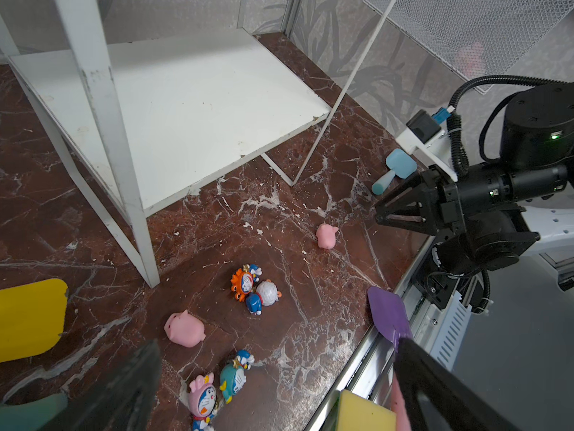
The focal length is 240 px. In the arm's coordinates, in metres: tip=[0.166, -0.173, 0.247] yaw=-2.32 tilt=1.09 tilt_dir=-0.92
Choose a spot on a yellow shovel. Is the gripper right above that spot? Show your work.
Yellow shovel: at (9, 320)
Where the gripper would land: (215, 378)
Offset right in the picture ≈ -0.217 m
Offset up in the picture ≈ 0.047 m
Picture right, in the arm's axes = (cos(yaw), sin(yaw)) = (cos(-2.32), sin(-2.32)) = (-0.681, -0.732)
Picture up, in the arm's axes = (-sin(yaw), cos(yaw)) = (0.732, -0.681)
Move = offset right × picture right + offset up × picture up = -0.217 × (-0.681, -0.732) + 0.047 × (0.732, -0.681) = (0.182, 0.127) m
Goal = tip + move = (0.166, -0.173) + (0.182, 0.127) = (0.348, -0.046) m
Length of the move = √(0.182² + 0.127²) = 0.222 m
Lined up (within 0.02 m)? 0.222 ≥ 0.02, so no
